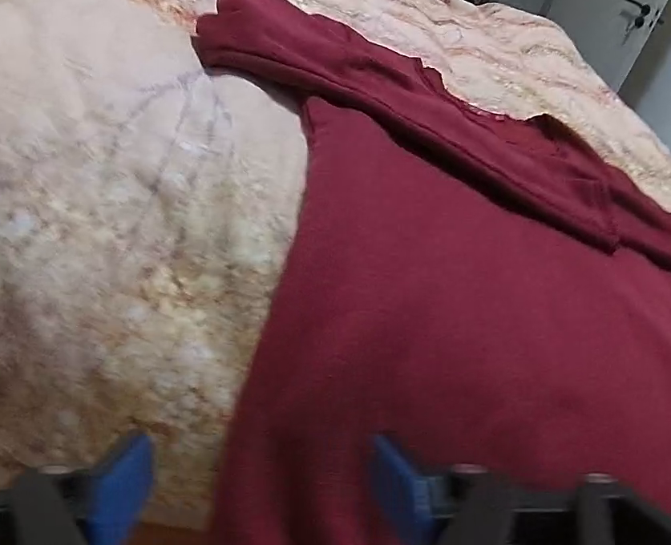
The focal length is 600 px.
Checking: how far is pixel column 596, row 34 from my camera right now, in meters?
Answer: About 2.485 meters.
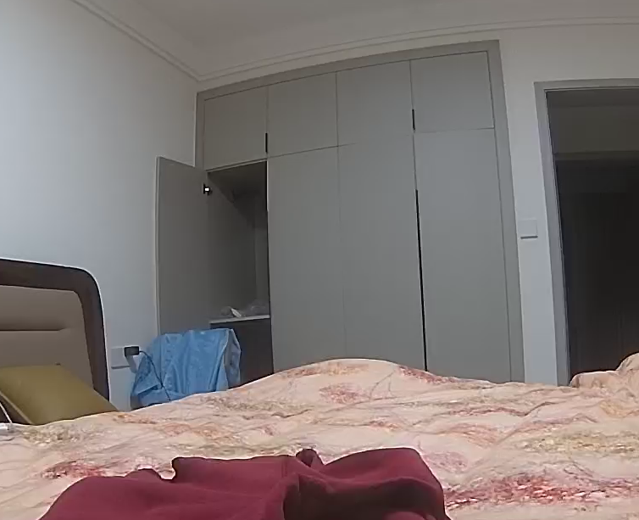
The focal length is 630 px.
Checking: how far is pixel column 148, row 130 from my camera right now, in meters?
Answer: About 3.367 meters.
